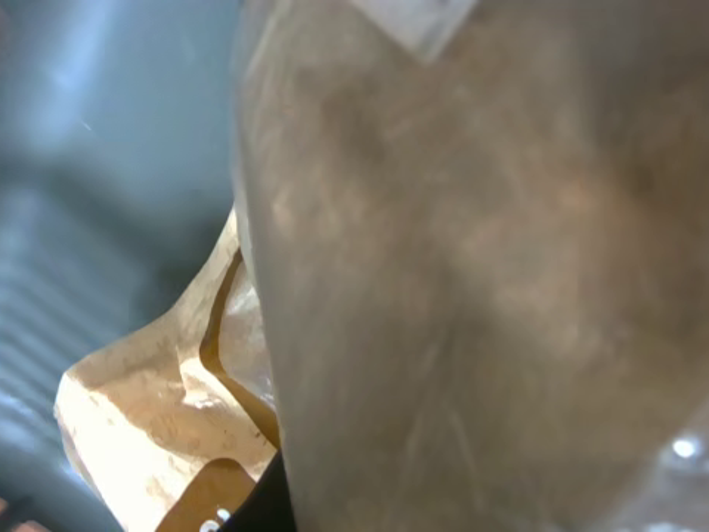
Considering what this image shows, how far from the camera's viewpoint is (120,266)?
18.1 centimetres

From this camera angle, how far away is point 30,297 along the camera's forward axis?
0.191m

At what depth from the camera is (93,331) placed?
192 millimetres

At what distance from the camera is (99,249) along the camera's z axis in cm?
18.0

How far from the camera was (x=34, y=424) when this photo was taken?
213 mm

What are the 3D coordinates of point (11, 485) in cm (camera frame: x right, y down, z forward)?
(-14.3, 9.2, 21.0)

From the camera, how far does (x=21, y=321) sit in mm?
196

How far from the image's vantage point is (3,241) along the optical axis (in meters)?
0.180

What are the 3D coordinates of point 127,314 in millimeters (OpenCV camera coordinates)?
(-85, 18, 187)

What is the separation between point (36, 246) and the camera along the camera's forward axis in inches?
7.15

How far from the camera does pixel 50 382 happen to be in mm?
203
